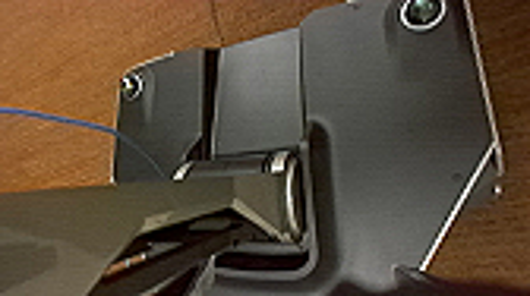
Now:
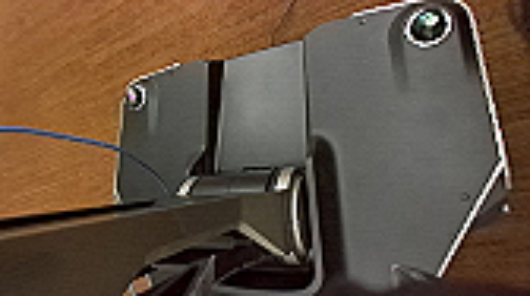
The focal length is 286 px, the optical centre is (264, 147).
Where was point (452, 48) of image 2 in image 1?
[446, 32]
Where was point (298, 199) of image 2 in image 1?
[292, 183]
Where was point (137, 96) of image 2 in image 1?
[133, 85]
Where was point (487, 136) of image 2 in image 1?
[481, 119]
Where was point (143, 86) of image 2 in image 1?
[139, 74]
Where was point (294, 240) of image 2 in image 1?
[288, 219]
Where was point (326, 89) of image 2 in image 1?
[321, 74]
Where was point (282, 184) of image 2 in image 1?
[277, 166]
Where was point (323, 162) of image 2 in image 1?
[317, 147]
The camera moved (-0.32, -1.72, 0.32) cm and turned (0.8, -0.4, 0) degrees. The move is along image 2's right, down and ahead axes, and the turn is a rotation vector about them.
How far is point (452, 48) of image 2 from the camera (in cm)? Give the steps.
Same point in image 1: (446, 32)
Lens distortion: small
Without the rotation = (446, 32) rotated by (-0.8, 0.4, 0) degrees = (448, 36)
Shift in y = 36 − 48 = -12 px
Pixels from centre = 36 − 147 = -111 px
Depth = (focal length × move down − pixels from centre × move ahead) / shift = (286 × (-1.72) − (-111) × 0.32) / (-12) = (-491.92 − (-35.52)) / (-12) = -456.4 / (-12) = 38.0 cm
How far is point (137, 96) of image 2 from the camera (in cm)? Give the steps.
Same point in image 1: (133, 85)
Lens distortion: small
Without the rotation = (133, 85) rotated by (-0.8, 0.4, 0) degrees = (136, 89)
Shift in y = 89 − 96 = -7 px, too small to triangulate
Depth ≈ 58.7 cm
